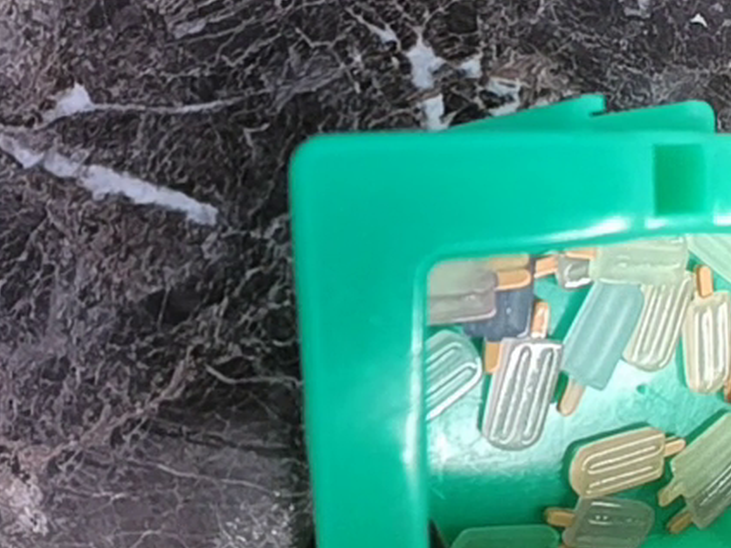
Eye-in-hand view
Find the depth of the bin at pixel (362, 331).
=> The range from the camera to the bin at pixel (362, 331) is 4.7 cm.
Find the depth of pixel (652, 524).
=> The range from the camera to pixel (652, 524) is 14.6 cm.
Find the depth of pixel (654, 274).
=> The range from the camera to pixel (654, 274) is 13.1 cm.
